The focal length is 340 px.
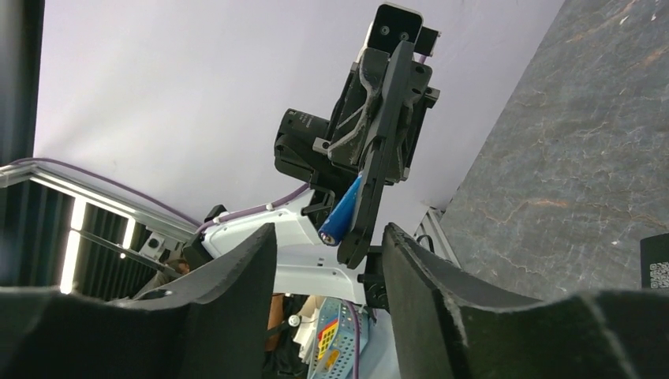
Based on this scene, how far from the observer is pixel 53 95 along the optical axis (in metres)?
0.755

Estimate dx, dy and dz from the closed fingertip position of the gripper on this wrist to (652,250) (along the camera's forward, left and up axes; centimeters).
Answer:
(10.4, -24.0, -2.8)

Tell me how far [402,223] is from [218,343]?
2.471 ft

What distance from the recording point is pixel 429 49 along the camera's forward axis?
0.308 metres

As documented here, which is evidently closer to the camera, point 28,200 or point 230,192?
point 230,192

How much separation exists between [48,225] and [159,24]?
103.28 inches

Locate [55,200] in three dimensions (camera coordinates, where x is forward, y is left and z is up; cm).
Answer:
(255.7, 209.9, -7.2)

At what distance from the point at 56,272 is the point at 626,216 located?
342.0cm

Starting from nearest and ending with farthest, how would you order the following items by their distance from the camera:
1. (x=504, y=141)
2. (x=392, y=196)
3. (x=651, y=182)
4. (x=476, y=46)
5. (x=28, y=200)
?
(x=651, y=182) < (x=504, y=141) < (x=476, y=46) < (x=392, y=196) < (x=28, y=200)

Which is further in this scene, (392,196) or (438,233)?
(392,196)

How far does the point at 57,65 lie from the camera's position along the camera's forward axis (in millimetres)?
732

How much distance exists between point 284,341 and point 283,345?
2.5cm

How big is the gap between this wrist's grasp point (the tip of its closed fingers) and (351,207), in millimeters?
14

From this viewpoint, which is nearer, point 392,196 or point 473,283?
point 473,283

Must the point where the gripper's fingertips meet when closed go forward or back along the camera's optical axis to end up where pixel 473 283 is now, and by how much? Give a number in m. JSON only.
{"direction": "back", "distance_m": 0.066}

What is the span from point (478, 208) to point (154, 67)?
0.702 m

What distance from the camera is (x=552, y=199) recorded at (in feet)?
1.313

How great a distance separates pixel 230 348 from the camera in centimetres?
7.8

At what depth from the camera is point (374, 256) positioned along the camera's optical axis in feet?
1.588

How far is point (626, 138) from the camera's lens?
0.334 metres

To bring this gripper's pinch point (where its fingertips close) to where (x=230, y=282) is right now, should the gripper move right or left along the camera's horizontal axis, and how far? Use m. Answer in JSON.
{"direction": "left", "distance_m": 0.023}

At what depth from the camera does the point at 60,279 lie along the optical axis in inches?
104.86

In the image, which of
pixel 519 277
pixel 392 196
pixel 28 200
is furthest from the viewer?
pixel 28 200

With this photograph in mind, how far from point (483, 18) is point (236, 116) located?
530 millimetres

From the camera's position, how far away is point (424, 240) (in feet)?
2.375

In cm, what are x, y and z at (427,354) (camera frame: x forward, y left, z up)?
(7.6, -2.1, -3.7)

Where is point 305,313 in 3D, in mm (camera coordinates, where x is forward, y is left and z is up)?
(1421, 113, -514)
